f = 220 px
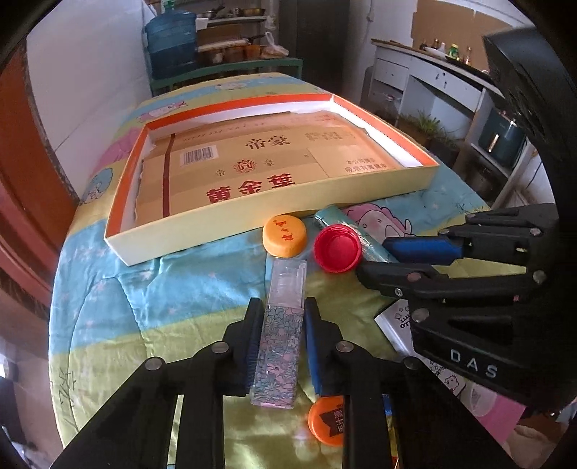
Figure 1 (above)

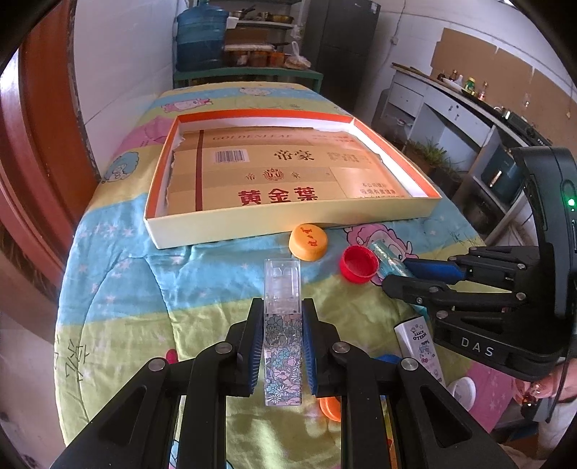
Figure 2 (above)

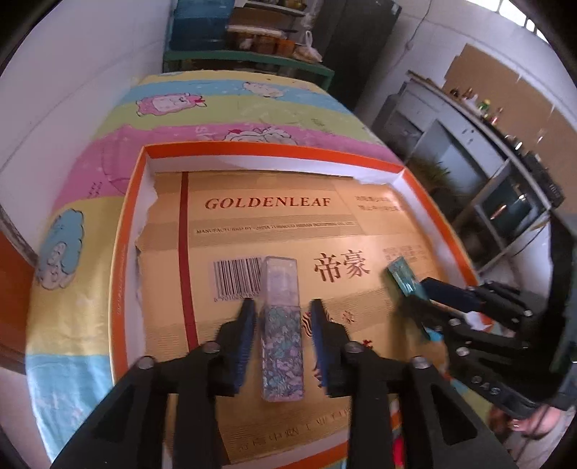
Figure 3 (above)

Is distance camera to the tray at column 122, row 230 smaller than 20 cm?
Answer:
yes
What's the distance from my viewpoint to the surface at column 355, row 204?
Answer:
21.2 cm
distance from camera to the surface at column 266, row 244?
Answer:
15.3 cm
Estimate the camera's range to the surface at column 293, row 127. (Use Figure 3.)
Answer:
28.8 cm
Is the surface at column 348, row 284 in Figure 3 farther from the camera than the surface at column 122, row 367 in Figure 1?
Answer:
yes
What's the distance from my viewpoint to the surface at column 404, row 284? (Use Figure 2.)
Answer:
14.0 cm
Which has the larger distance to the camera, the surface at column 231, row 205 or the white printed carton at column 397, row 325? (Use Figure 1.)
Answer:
the surface at column 231, row 205
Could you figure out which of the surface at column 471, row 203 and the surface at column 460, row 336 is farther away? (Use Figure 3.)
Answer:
the surface at column 471, row 203
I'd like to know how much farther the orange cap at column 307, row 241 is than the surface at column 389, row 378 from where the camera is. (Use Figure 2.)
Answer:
10.3 cm
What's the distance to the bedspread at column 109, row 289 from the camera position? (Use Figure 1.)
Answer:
12.4 cm
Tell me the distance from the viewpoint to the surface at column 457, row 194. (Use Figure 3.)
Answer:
101.3 cm
